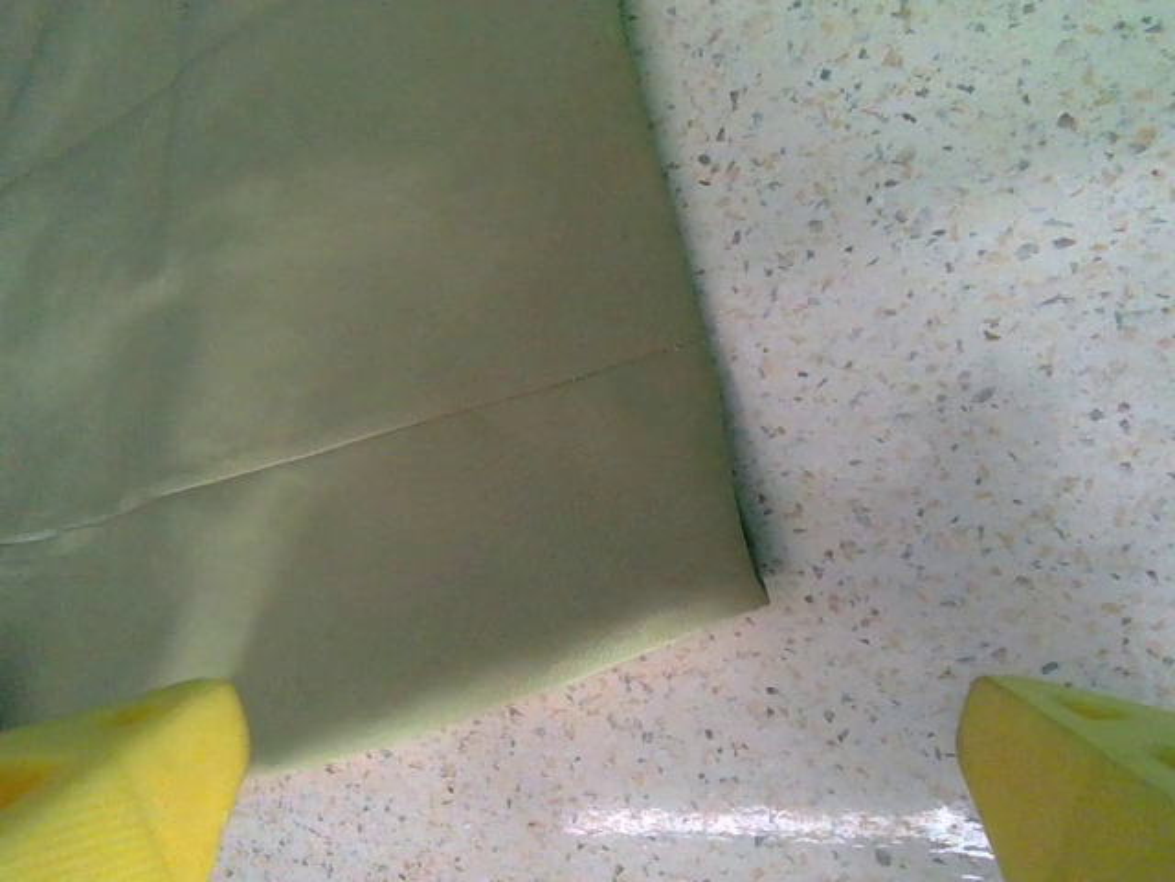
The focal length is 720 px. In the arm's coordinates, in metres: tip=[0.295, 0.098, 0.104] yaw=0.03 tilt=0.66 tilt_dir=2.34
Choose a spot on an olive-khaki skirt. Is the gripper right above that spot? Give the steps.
Olive-khaki skirt: at (368, 366)
Going straight down, the gripper lands at: (775, 591)
Offset right in the picture: about -0.131 m
Offset up in the picture: about 0.064 m
Picture right, in the arm's axes = (cos(yaw), sin(yaw)) = (cos(0.03), sin(0.03)) = (1.000, 0.030)
Picture up, in the arm's axes = (-sin(yaw), cos(yaw)) = (-0.030, 1.000)
Move = offset right * picture right + offset up * picture up = -0.131 * (1.000, 0.030) + 0.064 * (-0.030, 1.000) = (-0.133, 0.060) m
New position = tip + move = (0.295, 0.098) + (-0.133, 0.060) = (0.162, 0.158) m
Distance to move = sqrt((-0.133)^2 + 0.060^2) = 0.146 m
Lined up (within 0.02 m)? 0.146 >= 0.02, so no
